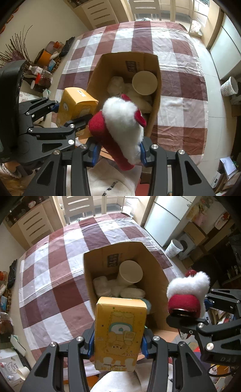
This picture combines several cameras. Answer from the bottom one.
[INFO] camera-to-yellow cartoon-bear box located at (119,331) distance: 8 cm
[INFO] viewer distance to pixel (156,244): 42 cm
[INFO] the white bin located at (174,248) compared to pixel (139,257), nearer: pixel (139,257)
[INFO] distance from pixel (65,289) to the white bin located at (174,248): 150 cm
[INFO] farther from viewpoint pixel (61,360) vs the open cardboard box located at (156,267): the open cardboard box located at (156,267)
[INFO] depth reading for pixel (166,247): 136 cm
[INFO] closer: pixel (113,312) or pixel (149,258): pixel (113,312)
